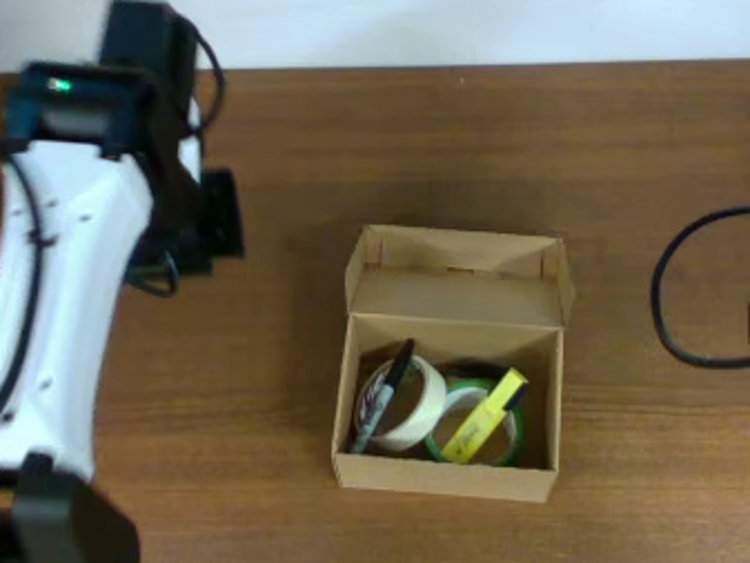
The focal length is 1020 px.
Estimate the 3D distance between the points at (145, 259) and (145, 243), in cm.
2.9
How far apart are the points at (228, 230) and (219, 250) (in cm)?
1.6
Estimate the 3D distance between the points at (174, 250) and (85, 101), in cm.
17.2
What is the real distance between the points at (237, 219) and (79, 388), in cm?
25.7
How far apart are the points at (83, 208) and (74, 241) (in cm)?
2.0
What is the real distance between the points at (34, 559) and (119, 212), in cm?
18.2
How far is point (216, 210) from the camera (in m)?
0.73
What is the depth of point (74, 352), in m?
0.50
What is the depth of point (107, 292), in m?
0.53
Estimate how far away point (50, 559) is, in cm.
47.3
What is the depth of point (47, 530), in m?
0.46
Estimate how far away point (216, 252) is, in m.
0.72
